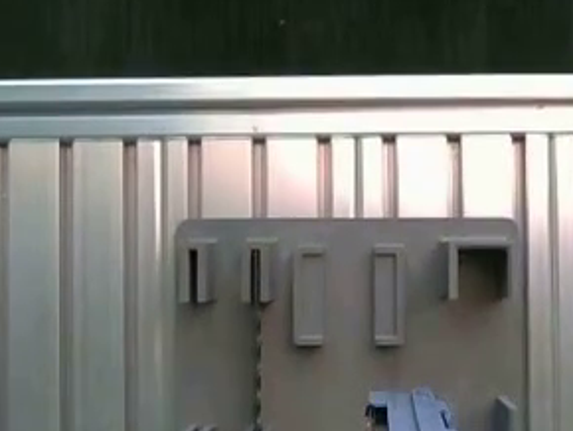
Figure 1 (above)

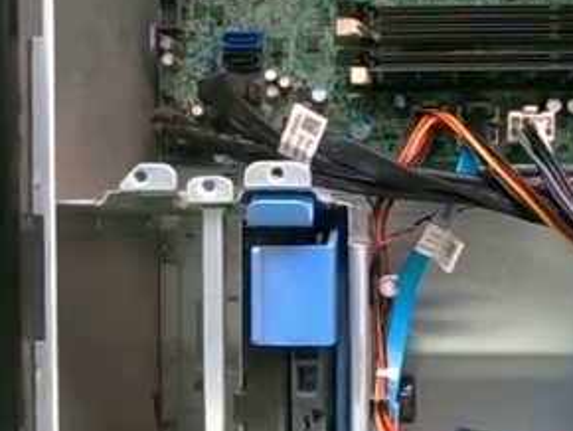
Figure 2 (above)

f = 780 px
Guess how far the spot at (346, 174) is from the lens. 283 millimeters.
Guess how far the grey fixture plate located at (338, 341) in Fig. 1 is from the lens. 461 millimeters.
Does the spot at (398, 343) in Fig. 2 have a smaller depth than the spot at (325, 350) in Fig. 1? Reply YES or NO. YES.
